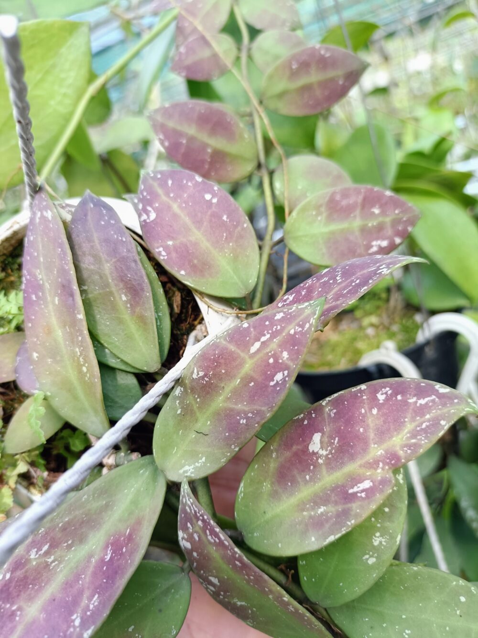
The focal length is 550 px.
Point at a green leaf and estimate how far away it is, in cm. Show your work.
Position in the image: (355, 554)
Edges: (311, 599), (405, 482)
Span in pixels = √((405 - 311)² + (599 - 482)²) = 150 px
True span ≈ 4.7 cm
Depth = focal length · true span / span in pixels = 550 · 4.7 / 150 = 17.2 cm
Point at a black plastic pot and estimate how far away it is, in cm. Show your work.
Position in the image: (419, 353)
Edges: (302, 388), (455, 354)
Span in pixels = √((455 - 302)² + (388 - 354)²) = 157 px
True span ≈ 10.1 cm
Depth = focal length · true span / span in pixels = 550 · 10.1 / 157 = 35.4 cm
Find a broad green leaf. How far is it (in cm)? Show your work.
Position in the image: (59, 324)
Edges: (36, 195), (82, 429)
Span in pixels = √((82 - 36)² + (429 - 195)²) = 238 px
True span ≈ 7.9 cm
Depth = focal length · true span / span in pixels = 550 · 7.9 / 238 = 18.3 cm
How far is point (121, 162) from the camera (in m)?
0.387
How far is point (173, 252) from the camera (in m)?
0.202
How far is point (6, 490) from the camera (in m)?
0.203
